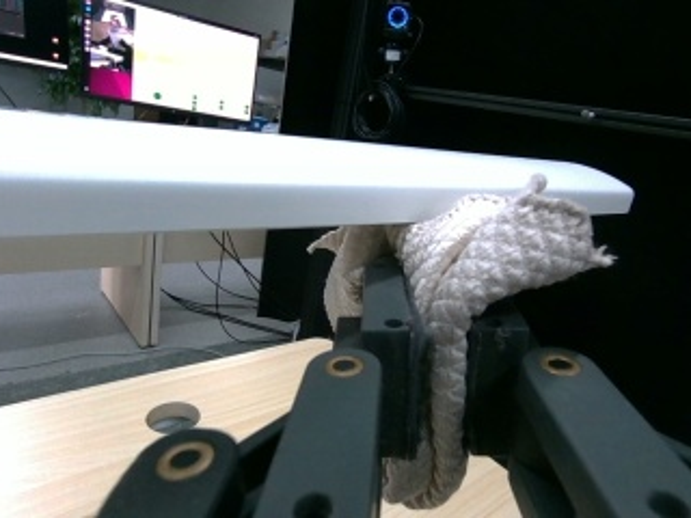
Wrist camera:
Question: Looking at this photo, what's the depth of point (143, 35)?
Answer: 1754 millimeters

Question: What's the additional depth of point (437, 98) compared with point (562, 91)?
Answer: 252 millimeters

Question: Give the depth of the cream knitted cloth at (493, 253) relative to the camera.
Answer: 80 millimeters

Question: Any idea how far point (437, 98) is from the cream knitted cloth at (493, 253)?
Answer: 1310 millimeters

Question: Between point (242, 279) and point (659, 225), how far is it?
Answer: 1989 millimeters

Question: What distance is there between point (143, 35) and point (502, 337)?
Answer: 2012 millimeters

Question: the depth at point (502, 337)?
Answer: 77 millimeters

